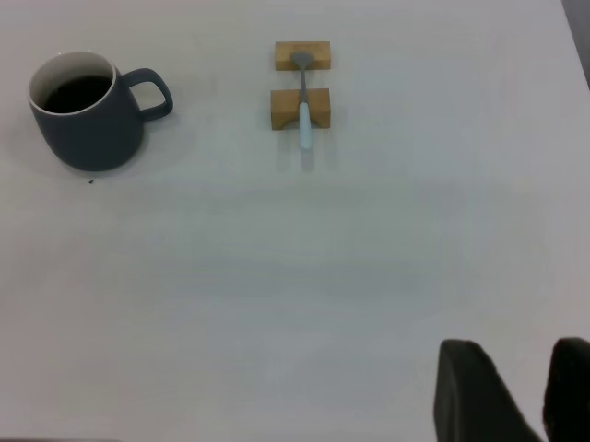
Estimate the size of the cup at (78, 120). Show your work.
True size ≈ 10.2 cm
Endpoints: (53, 151), (119, 72)
Size in pixels = √((119 - 53)² + (151 - 72)²) = 103 px
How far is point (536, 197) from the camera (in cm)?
54.5
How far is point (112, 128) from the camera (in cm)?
52.6
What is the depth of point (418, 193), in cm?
54.9
